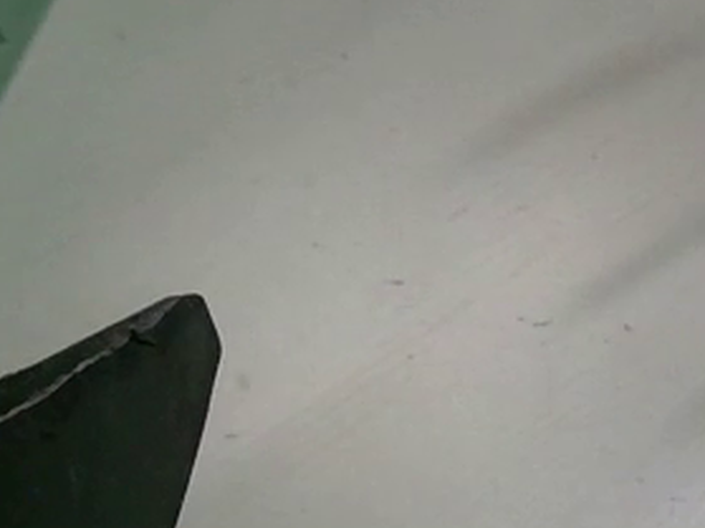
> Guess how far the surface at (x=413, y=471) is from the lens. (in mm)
357mm
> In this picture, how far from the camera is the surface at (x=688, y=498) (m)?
0.352m
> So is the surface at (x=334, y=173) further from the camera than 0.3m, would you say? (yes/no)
yes
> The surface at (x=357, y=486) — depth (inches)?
14.0in
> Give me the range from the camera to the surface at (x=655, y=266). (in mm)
380mm
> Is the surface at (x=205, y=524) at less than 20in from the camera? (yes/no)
yes
